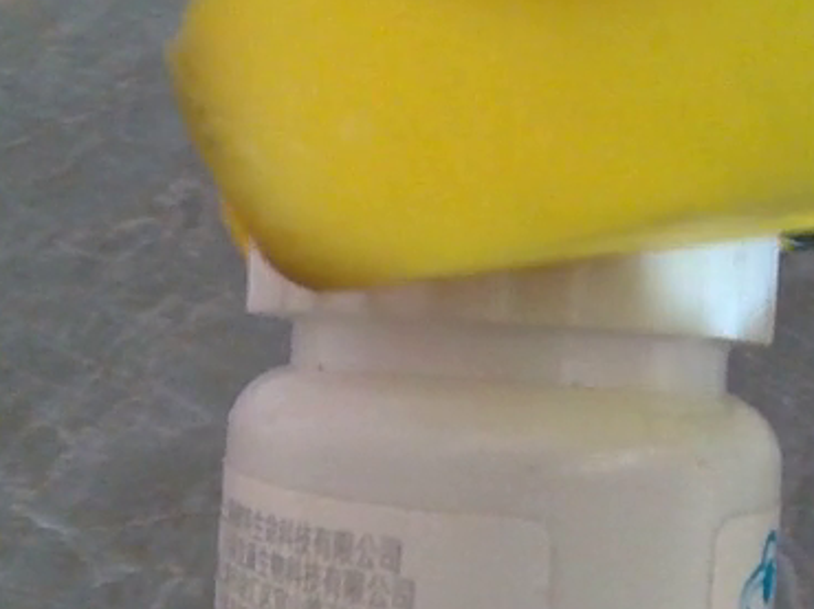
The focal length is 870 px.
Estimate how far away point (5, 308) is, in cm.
35.9
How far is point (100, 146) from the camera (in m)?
0.445
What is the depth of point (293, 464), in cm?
6.0
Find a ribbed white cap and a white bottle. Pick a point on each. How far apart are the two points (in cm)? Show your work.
Ribbed white cap: pixel (709, 291), depth: about 6.0 cm
White bottle: pixel (504, 489), depth: about 5.6 cm
Offset across the image: about 1.9 cm
Depth offset = 6.0 - 5.6 = 0.4 cm
Total distance = sqrt(offset across the image^2 + depth offset^2) = sqrt(1.9^2 + 0.4^2) = 1.9 cm
